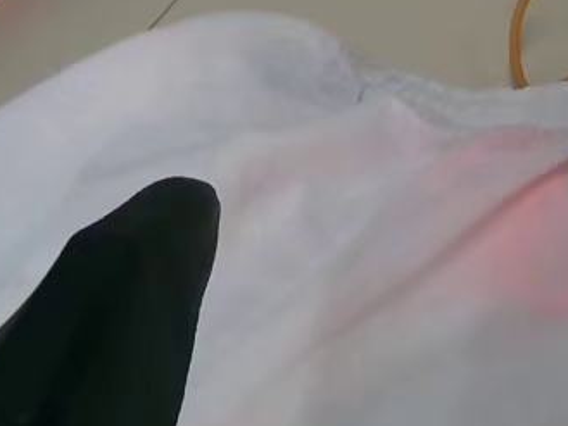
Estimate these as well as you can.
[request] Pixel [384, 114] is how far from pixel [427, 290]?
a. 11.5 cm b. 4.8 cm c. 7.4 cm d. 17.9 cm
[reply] c
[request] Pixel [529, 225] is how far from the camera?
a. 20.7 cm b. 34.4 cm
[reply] a
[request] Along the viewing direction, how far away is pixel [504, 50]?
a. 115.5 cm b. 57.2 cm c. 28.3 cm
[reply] c
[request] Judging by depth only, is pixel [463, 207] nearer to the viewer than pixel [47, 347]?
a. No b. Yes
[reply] a
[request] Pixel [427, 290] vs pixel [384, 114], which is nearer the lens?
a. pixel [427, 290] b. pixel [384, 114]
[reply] a
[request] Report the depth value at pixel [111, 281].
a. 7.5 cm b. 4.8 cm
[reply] a
